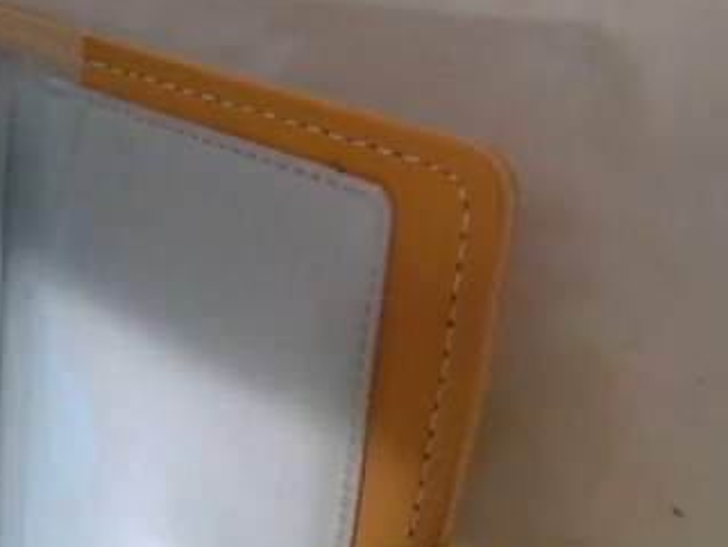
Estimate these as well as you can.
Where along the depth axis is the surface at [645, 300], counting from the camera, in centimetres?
Maybe 9.6 centimetres.

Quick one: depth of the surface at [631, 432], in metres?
The surface at [631, 432] sits about 0.099 metres away.

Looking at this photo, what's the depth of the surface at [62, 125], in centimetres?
Its depth is about 11.5 centimetres.

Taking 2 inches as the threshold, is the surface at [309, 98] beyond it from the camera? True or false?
True.

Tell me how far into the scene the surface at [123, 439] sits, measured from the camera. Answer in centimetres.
The camera is 12.3 centimetres from the surface at [123, 439].

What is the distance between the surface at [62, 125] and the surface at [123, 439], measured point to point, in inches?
Close to 1.7 inches.

